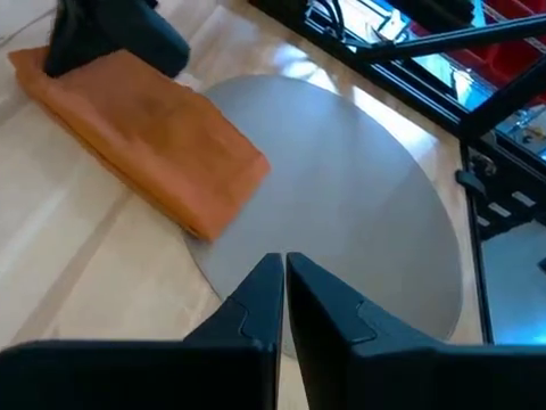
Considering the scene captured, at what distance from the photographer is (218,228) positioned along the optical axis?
31.5 centimetres

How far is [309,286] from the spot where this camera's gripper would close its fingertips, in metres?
0.028

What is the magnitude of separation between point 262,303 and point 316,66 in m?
0.539

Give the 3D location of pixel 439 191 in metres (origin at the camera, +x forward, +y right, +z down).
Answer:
(0.540, 0.233, -0.018)

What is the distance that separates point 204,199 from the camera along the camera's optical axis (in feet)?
1.048

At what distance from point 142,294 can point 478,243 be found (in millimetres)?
450

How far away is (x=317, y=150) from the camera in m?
0.456

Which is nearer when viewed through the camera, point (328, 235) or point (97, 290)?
point (97, 290)

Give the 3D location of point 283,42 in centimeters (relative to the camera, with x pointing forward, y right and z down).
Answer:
(54.8, 1.4, -23.9)

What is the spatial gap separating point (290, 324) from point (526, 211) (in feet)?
2.502

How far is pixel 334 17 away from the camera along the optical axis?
58.9cm

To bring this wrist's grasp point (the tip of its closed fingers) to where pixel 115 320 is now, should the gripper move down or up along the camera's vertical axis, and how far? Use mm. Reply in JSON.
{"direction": "down", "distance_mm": 61}

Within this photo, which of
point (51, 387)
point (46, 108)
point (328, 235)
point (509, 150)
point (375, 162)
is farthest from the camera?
point (509, 150)

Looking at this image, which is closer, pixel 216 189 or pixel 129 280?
pixel 129 280

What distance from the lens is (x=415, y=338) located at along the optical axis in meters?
0.063

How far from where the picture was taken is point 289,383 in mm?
292

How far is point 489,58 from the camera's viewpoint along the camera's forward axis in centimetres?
233.4

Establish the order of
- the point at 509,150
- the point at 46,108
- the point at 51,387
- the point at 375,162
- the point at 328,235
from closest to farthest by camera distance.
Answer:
the point at 51,387 → the point at 46,108 → the point at 328,235 → the point at 375,162 → the point at 509,150

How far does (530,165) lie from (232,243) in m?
0.599

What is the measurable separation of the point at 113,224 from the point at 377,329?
26.4 cm

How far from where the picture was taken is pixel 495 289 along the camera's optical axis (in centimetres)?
49.6

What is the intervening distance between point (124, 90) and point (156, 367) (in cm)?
36.0

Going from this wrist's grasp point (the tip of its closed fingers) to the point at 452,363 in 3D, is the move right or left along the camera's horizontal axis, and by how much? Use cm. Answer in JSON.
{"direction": "right", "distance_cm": 1.7}

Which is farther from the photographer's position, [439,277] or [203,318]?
[439,277]

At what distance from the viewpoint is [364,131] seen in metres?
0.526

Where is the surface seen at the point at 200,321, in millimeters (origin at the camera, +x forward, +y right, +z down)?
(280, -56, 90)

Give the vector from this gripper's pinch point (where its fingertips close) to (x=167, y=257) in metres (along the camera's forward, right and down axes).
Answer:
(0.183, -0.086, 0.023)
